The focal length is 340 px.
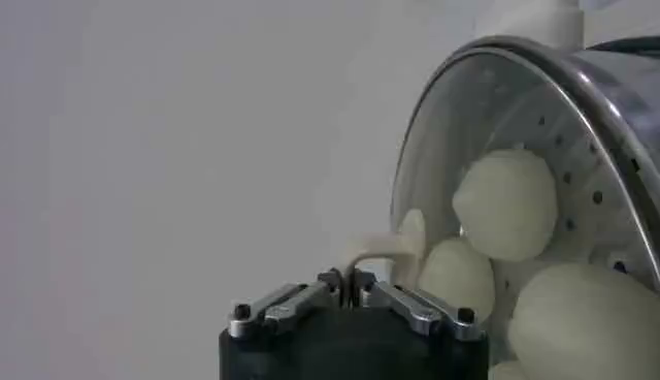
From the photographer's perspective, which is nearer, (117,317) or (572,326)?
(572,326)

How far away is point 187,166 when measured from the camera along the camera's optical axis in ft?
1.658

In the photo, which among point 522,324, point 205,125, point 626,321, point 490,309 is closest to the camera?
point 626,321

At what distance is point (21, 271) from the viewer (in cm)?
50.6

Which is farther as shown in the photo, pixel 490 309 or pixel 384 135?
pixel 384 135

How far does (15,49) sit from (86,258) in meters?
0.311

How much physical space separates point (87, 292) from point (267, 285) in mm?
272

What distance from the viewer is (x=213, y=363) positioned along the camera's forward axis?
0.541 metres

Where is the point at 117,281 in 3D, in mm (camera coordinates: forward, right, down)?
(515, -322, 139)

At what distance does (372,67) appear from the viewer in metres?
0.500

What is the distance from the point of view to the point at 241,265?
0.528 metres

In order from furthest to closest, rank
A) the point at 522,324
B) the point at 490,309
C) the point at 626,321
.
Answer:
the point at 490,309
the point at 522,324
the point at 626,321

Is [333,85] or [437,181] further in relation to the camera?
[333,85]

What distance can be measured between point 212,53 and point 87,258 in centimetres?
36.0

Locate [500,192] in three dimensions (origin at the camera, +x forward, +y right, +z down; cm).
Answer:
(21.2, 10.8, 0.1)

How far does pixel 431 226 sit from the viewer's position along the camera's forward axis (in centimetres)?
31.4

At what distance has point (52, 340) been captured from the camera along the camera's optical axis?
0.517 meters

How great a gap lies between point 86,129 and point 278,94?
0.939 feet

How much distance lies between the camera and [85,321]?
51.8 centimetres

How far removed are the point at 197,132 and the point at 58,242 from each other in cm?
26.6

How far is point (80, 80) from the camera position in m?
0.486

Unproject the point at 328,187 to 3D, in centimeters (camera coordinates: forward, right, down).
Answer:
(52.4, 0.1, -0.5)

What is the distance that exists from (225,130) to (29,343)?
1.447 ft
